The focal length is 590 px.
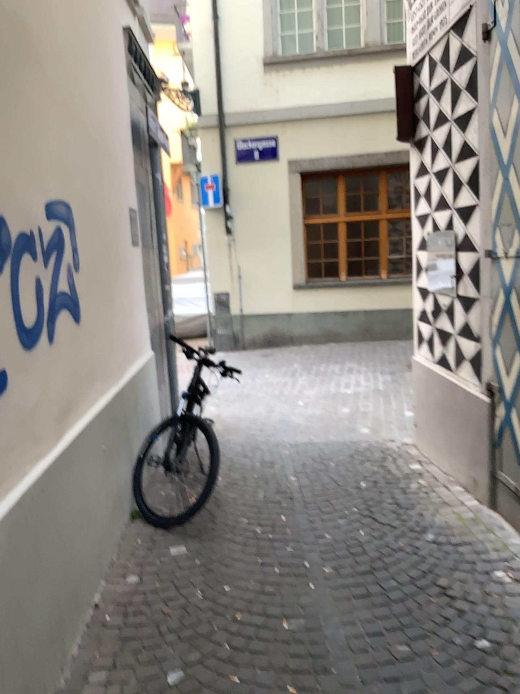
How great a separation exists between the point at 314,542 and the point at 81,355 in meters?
1.61

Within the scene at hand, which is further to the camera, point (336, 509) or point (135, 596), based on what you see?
point (336, 509)

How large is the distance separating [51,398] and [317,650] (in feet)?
4.73

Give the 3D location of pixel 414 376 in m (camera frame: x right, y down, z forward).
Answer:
(1.17, 0.24, 4.47)

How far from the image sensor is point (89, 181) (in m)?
3.18

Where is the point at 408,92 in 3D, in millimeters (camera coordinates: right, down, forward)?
(1094, -1868, 4328)

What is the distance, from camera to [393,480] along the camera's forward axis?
404 cm

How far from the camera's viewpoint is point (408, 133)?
171 inches

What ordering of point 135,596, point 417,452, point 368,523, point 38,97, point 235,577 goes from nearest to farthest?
point 38,97 → point 135,596 → point 235,577 → point 368,523 → point 417,452

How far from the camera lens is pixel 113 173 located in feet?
12.2

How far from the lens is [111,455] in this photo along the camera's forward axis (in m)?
3.15

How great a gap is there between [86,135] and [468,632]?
301 centimetres

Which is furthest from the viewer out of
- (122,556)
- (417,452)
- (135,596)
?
(417,452)

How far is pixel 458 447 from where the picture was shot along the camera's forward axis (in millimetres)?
3781

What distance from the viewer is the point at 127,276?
13.4 ft

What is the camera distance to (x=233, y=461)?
4582mm

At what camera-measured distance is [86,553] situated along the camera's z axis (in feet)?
8.48

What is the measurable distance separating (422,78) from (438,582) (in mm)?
3173

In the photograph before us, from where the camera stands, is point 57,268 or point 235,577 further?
point 235,577

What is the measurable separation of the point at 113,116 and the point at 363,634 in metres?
3.35

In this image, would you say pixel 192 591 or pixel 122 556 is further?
pixel 122 556

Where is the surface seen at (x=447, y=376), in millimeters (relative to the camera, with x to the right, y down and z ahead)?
(1255, 215, 3951)

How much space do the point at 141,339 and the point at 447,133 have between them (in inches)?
101
